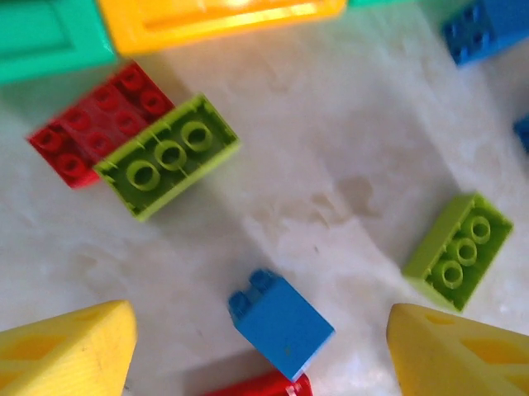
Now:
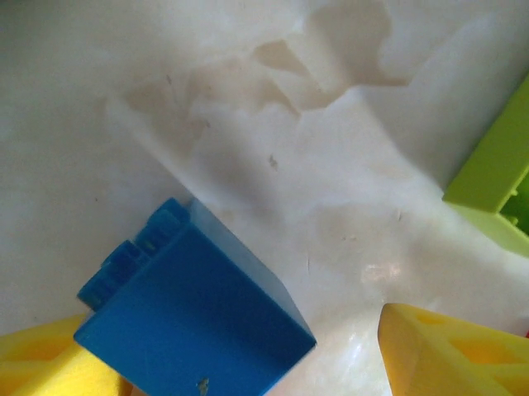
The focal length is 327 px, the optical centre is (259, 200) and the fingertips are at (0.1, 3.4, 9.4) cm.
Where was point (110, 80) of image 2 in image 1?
[247, 206]
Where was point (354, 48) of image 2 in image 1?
[355, 199]
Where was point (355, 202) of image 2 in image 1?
[356, 272]
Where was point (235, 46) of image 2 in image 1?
[302, 194]
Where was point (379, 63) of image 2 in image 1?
[367, 206]
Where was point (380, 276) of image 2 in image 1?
[369, 317]
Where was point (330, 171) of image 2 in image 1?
[343, 256]
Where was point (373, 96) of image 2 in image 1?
[364, 221]
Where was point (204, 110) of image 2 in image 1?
[286, 222]
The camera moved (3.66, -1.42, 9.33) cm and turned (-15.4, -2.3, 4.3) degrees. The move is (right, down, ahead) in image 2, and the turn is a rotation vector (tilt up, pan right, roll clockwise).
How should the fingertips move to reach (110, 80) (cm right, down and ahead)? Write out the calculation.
In image 1: (247, 206)
Lens distortion: small
Without the rotation = (247, 206) rotated by (15.4, 2.3, -4.3) degrees = (257, 117)
Shift in x = 257 - 110 = 147 px
Pixels from centre = 257 - 259 = -2 px
Depth = (focal length * move right - pixels from centre * move ahead) / shift = (327 * 3.66 - (-2) * 9.33) / 147 = (1196.82 - (-18.66)) / 147 = 1215.48 / 147 = 8.3 cm
Right of the camera = (x - centre x) * depth / focal length = (110 - 259) * 8.3 / 327 = -3.8 cm
Down from the camera = (y - centre y) * depth / focal length = (80 - 200) * 8.3 / 327 = -3.0 cm
Offset = (right, down, depth) - fingertips = (-3.8, -3.0, 8.3) - (0.1, 3.4, 9.4) = (-3.9, -6.4, -1.1) cm
Between the fingers? no
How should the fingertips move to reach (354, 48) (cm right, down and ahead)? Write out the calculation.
In image 1: (355, 199)
Lens distortion: small
Without the rotation = (355, 199) rotated by (15.4, 2.3, -4.3) degrees = (370, 100)
Shift in y = 100 - 48 = 52 px
Pixels from centre = 100 - 200 = -100 px
Depth = (focal length * move down - pixels from centre * move ahead) / shift = (327 * (-1.42) - (-100) * 9.33) / 52 = (-464.34 - (-933)) / 52 = 468.66 / 52 = 9.0 cm
Right of the camera = (x - centre x) * depth / focal length = (354 - 259) * 9.0 / 327 = 2.6 cm
Down from the camera = (y - centre y) * depth / focal length = (48 - 200) * 9.0 / 327 = -4.2 cm
Offset = (right, down, depth) - fingertips = (2.6, -4.2, 9.0) - (0.1, 3.4, 9.4) = (2.5, -7.6, -0.4) cm
Between the fingers? no
